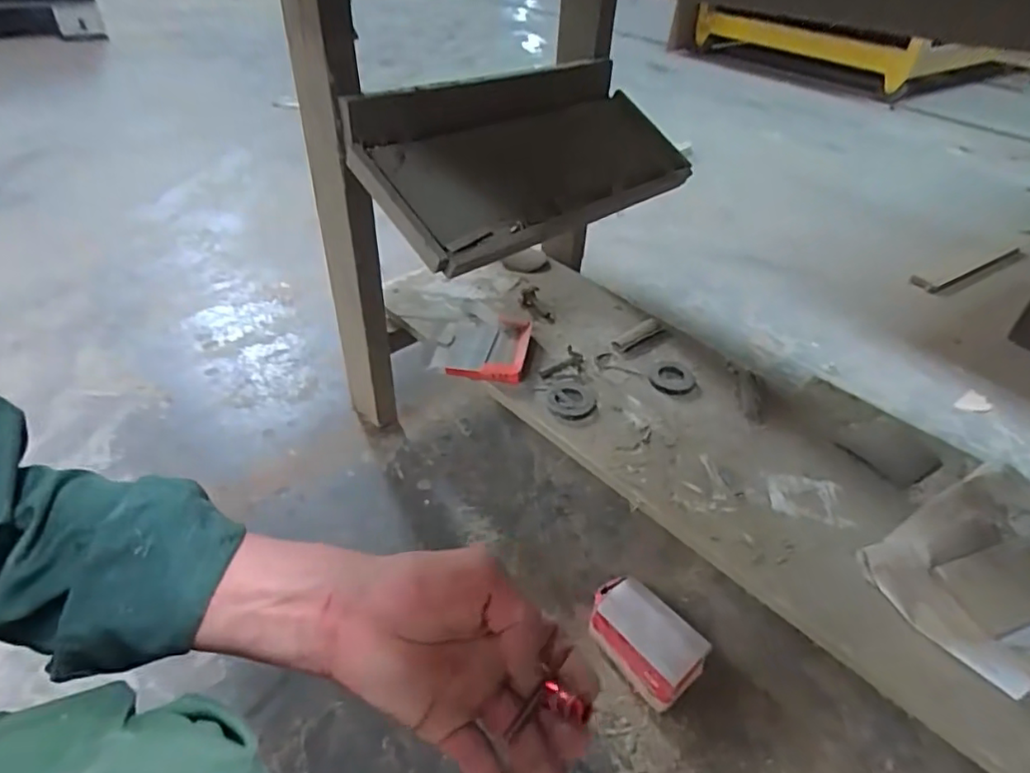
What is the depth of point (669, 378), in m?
0.826
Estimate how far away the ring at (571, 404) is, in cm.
78.1
